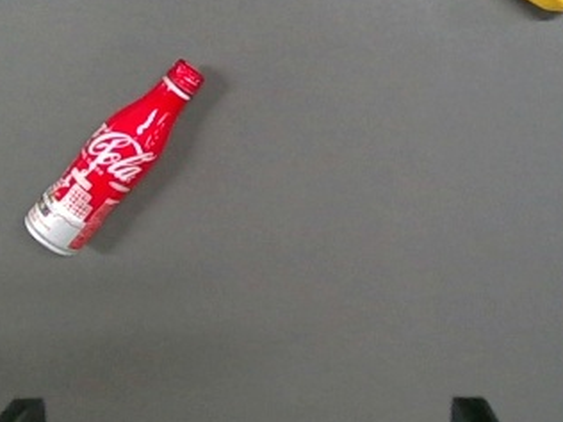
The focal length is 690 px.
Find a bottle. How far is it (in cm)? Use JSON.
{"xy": [123, 148], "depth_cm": 54.3}
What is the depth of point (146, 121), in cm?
54.8
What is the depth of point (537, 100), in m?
0.588
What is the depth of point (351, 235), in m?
0.602
